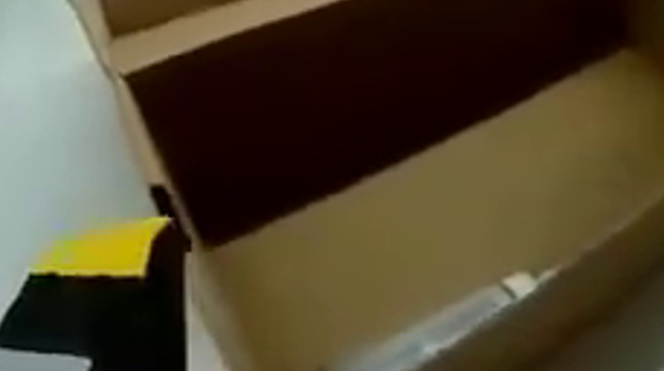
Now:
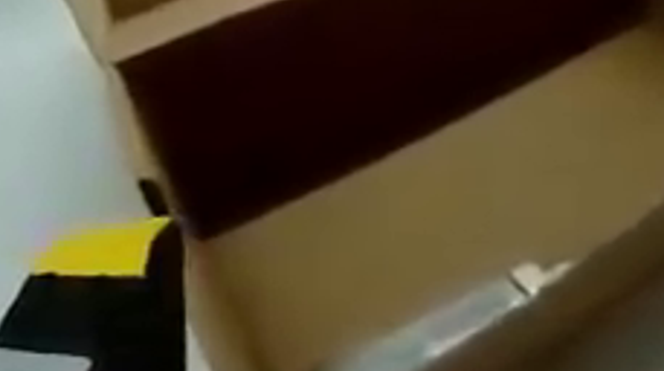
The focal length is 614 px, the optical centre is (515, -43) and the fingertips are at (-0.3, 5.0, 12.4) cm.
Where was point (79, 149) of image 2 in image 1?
[85, 157]
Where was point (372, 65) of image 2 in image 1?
[370, 83]
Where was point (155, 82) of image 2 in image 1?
[159, 95]
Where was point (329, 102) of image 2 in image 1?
[328, 118]
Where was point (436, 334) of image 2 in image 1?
[432, 337]
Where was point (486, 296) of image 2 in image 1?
[480, 302]
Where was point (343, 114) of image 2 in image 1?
[342, 130]
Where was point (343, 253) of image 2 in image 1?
[344, 262]
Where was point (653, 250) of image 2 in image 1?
[635, 262]
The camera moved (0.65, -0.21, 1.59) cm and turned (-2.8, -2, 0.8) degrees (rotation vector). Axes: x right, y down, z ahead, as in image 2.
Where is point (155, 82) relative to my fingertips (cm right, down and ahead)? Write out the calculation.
Same point in image 1: (159, 95)
Lens distortion: too large to triangulate
Depth ≈ 20.3 cm
Right of the camera ≈ -13.8 cm
Down from the camera ≈ 4.8 cm
From the fingertips = (right, down, depth) - fingertips = (-13.8, 4.8, 20.3) - (-0.3, 5.0, 12.4) = (-13.5, -0.2, 7.9) cm
Would the fingertips close on that exact spot? no
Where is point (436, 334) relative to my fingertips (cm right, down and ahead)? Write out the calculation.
Same point in image 1: (432, 337)
Lens distortion: large, but it has little effect on this depth
Corrected for the turn = (432, 337) rotated by (2.8, 2, -0.8) degrees = (461, 296)
Parallax in y = 296 - 334 = -38 px
Pixels from centre = 296 - (-43) = 339 px
Depth = (focal length * move down - pixels from centre * move ahead) / parallax = (614 * (-0.21) - 339 * 1.59) / (-38) = (-128.94 - 539.01) / (-38) = -667.95 / (-38) = 17.6 cm
Right of the camera ≈ -2.6 cm
Down from the camera ≈ 12.6 cm
From the fingertips = (right, down, depth) - fingertips = (-2.6, 12.6, 17.6) - (-0.3, 5.0, 12.4) = (-2.3, 7.6, 5.2) cm
Would the fingertips close on that exact spot? no
